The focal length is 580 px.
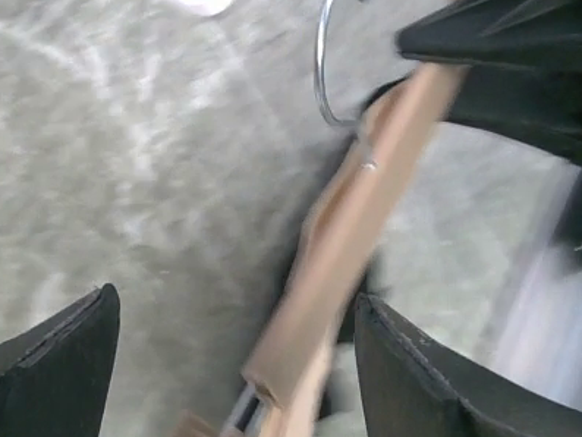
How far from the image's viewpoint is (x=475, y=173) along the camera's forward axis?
539 millimetres

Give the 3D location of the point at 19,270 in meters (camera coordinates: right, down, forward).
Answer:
(-0.176, 0.034, 0.360)

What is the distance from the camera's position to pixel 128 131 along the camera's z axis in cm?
41.5

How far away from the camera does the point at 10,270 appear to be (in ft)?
1.175

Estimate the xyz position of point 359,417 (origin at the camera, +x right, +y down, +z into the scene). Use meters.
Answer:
(0.051, 0.149, 0.428)

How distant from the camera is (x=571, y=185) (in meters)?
0.578

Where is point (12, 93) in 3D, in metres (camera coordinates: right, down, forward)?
(-0.193, -0.087, 0.388)

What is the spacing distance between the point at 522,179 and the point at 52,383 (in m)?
0.536

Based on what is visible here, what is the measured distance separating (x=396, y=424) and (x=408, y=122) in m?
0.153

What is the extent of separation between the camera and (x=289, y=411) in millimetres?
207

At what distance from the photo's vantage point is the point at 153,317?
1.269 feet

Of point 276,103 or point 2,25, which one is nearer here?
point 2,25

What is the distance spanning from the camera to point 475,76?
10.76 inches

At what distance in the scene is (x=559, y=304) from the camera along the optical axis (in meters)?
0.536

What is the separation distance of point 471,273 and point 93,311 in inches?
17.06

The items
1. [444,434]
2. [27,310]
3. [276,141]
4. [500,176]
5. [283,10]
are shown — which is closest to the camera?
[444,434]

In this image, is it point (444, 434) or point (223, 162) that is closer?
point (444, 434)

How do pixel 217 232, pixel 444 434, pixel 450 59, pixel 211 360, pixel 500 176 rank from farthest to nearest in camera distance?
pixel 500 176 → pixel 217 232 → pixel 211 360 → pixel 450 59 → pixel 444 434

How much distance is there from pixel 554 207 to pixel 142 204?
394 mm

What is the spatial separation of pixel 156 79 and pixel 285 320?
293mm

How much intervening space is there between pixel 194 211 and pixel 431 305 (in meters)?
0.212

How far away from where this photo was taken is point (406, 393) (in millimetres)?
97

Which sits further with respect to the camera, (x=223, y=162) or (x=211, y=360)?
(x=223, y=162)
